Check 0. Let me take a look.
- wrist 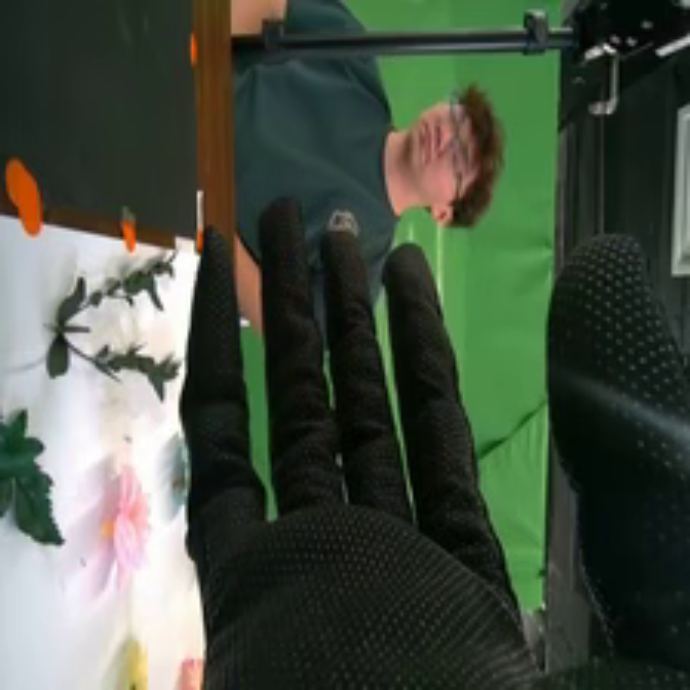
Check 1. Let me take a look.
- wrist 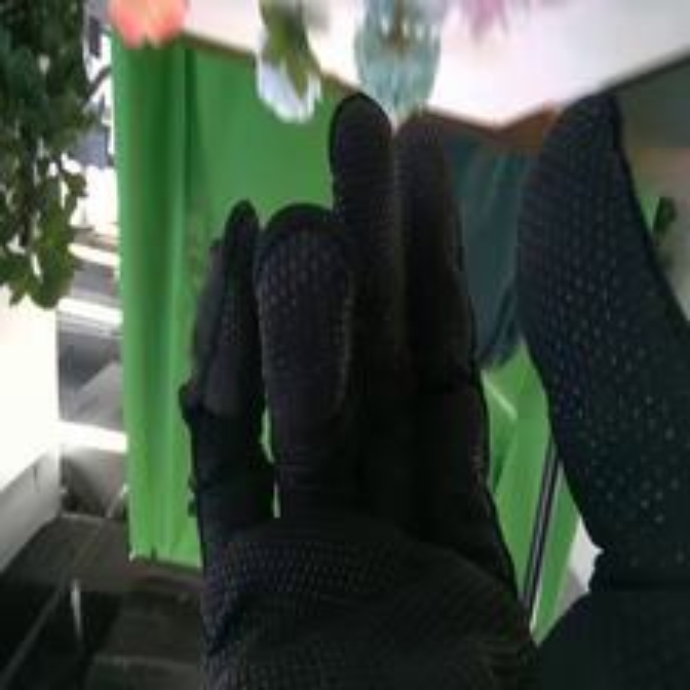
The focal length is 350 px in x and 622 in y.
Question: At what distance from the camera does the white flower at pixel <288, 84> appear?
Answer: about 0.220 m

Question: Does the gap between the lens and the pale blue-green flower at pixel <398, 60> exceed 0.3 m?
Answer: no

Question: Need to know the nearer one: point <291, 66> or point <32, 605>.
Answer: point <291, 66>

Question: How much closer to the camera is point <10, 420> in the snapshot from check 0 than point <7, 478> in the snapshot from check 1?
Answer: 2.018 m

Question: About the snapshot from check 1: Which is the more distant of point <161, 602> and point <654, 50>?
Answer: point <161, 602>

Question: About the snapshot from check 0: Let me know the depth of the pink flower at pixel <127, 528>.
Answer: about 0.232 m

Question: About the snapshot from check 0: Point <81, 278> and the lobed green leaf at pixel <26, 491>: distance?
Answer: about 0.076 m

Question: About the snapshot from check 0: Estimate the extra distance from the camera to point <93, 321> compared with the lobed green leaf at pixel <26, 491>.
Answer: about 0.050 m

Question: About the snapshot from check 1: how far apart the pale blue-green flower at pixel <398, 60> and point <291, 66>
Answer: about 0.074 m

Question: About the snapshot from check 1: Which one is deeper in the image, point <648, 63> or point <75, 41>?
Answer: point <75, 41>

